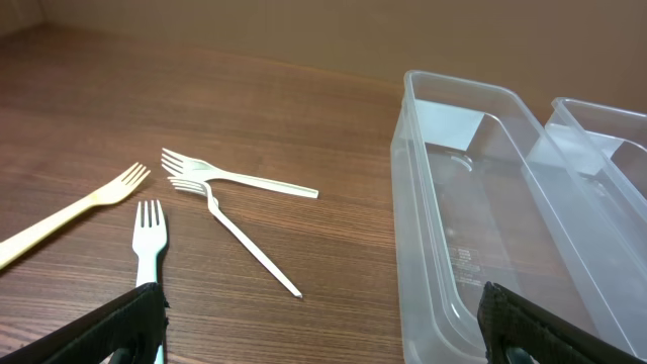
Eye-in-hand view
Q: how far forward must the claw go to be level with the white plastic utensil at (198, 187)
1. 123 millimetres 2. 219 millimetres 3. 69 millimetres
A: 2
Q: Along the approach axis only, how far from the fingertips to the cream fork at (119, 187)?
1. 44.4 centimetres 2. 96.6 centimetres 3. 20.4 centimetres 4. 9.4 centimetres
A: 3
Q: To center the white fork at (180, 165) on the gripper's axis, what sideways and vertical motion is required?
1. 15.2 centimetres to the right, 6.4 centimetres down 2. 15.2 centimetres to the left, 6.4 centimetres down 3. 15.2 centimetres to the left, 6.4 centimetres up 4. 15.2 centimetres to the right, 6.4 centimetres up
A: 2
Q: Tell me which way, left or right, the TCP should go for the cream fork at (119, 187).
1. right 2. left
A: 2
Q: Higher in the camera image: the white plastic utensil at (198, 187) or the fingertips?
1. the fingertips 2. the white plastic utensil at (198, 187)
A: 2
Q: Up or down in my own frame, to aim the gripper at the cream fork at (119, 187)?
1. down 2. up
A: 1
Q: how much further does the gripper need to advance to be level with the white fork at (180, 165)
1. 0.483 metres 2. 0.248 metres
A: 2
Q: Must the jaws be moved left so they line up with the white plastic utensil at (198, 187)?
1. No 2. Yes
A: 2
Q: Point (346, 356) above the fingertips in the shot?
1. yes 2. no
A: 2
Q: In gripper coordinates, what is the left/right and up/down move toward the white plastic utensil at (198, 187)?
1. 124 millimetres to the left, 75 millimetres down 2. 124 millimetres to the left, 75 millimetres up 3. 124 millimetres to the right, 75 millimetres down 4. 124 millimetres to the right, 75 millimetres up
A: 1
